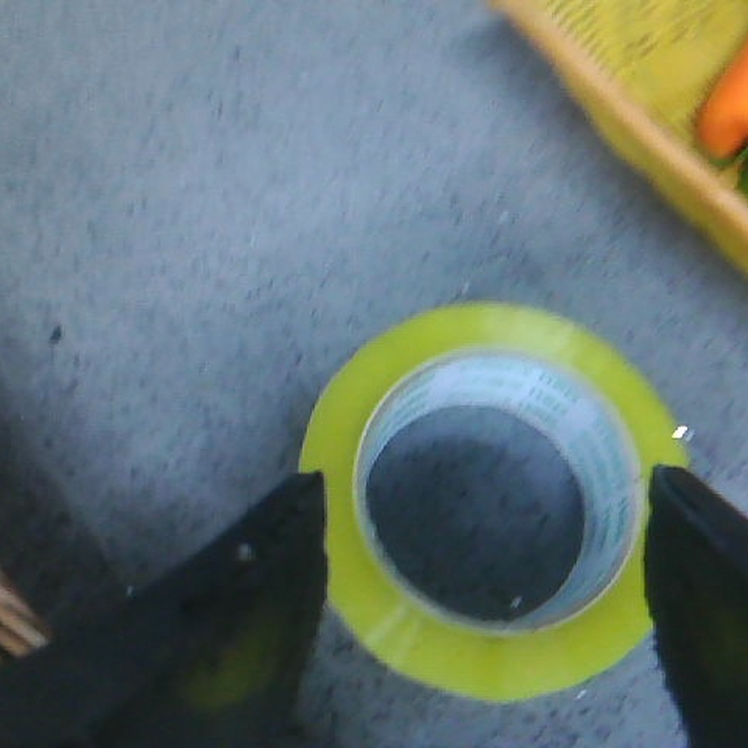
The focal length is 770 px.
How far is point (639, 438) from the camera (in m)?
0.22
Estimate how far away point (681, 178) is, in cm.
25.0
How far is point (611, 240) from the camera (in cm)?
29.8
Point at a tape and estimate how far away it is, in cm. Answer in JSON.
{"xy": [521, 362], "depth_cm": 22.8}
